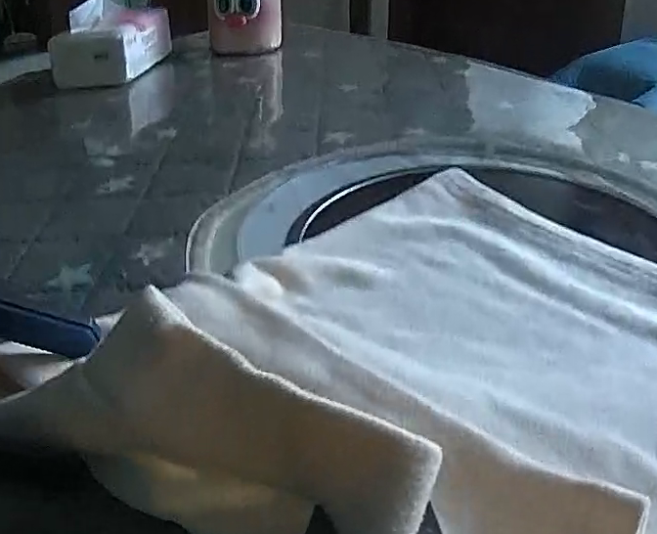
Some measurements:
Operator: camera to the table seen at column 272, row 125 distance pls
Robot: 21.7 inches.
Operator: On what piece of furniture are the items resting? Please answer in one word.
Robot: Table
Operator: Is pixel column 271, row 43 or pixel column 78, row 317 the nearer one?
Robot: Pixel column 78, row 317.
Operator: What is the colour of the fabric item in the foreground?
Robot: The fabric item is cream or off-white.
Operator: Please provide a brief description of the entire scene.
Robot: A pale piece of cloth lies spread out in the foreground, partly covering a round, dark-centred area with a light rim. Behind it, on a shiny grey surface decorated with stars, are a pack of tissues and a pink item with a cartoon face. A dark blue object protrudes from the left edge, and something blue is visible at the upper right.
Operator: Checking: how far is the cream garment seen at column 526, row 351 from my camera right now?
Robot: 11.6 inches.
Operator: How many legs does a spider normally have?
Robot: Eight legs
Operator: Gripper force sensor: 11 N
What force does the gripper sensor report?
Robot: 11 N
